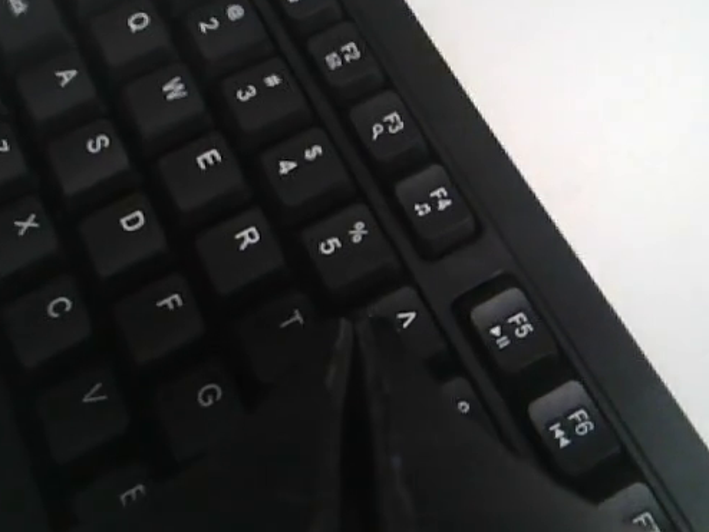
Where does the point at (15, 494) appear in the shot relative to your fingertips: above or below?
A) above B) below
B
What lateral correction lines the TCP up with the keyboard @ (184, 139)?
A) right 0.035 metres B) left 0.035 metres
B
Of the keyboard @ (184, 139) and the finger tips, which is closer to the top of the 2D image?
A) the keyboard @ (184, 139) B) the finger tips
A
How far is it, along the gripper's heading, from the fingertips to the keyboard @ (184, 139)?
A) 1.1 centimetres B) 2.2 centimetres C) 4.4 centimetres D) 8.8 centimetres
C
